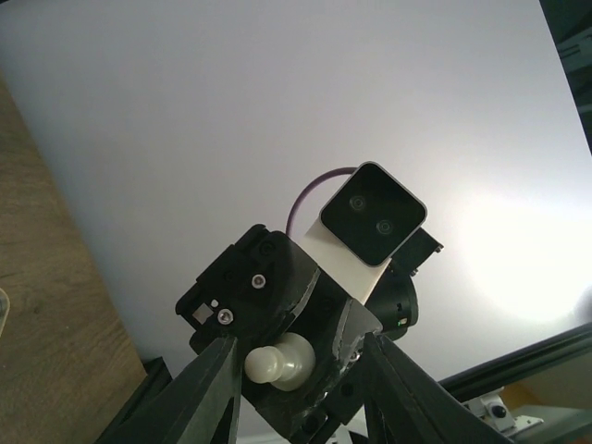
Between the surface at (553, 60) and the surface at (107, 344), the one that comes first in depth is the surface at (107, 344).
Measured from the camera, the surface at (75, 119) is 67cm away.
In camera coordinates, the surface at (170, 279) has a depth of 70cm.
The surface at (428, 125) and the surface at (75, 119) sit about 66cm from each other.
